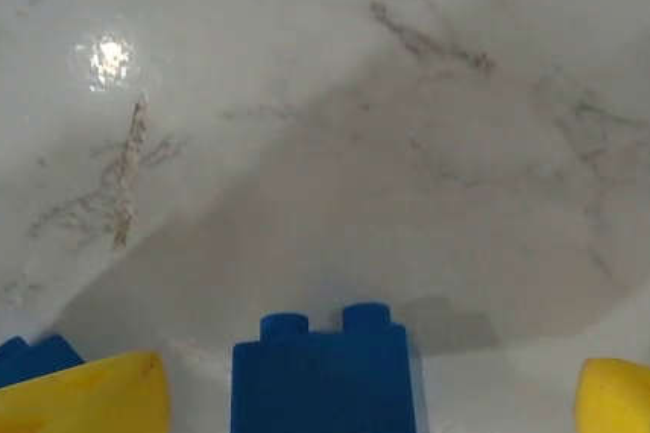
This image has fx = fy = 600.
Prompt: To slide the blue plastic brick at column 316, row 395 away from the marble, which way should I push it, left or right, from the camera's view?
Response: Left

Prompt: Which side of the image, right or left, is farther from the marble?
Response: Left

